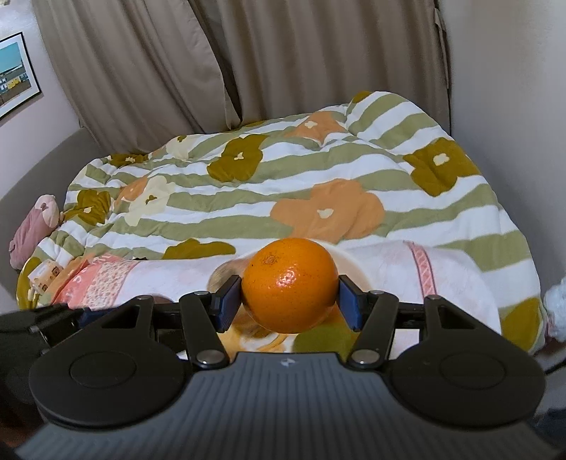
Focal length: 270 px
> The large orange: how wide (cm)?
4.7 centimeters
> Find the depth of the large orange. Measure in cm.
11.8 centimeters
